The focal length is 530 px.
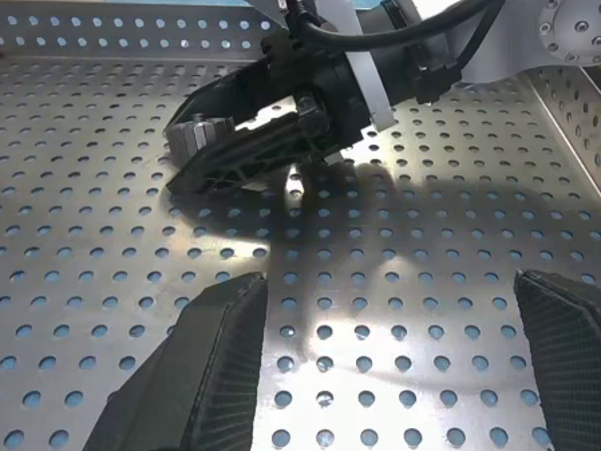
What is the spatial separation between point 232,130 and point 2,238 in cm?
12.1

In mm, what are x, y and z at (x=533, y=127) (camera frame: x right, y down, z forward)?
(148, -62, 327)

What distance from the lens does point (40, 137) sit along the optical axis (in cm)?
31.9

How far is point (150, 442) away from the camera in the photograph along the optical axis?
0.061 metres

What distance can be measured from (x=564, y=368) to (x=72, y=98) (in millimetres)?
351

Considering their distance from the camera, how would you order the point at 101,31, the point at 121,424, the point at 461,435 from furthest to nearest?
the point at 101,31
the point at 461,435
the point at 121,424

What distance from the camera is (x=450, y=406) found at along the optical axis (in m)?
0.182

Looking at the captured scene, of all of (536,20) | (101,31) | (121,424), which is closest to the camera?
(121,424)

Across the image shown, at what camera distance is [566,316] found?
8.1cm

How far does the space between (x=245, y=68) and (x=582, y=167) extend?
196 millimetres

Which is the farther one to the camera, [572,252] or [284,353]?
[572,252]

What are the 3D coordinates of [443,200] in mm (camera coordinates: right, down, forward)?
(75, -13, 271)

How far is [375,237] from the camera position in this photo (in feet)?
0.820

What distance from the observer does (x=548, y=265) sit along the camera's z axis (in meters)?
0.235

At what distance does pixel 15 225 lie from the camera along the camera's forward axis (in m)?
0.261

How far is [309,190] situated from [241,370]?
200 mm

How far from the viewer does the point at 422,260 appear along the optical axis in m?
0.238

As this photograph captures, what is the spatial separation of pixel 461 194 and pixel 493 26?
0.280 feet

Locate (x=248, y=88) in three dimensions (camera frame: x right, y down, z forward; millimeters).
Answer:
(-26, -69, 271)

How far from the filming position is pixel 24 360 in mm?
202

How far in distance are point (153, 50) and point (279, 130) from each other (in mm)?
193

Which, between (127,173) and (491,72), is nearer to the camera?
(491,72)

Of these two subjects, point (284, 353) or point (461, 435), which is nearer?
point (461, 435)
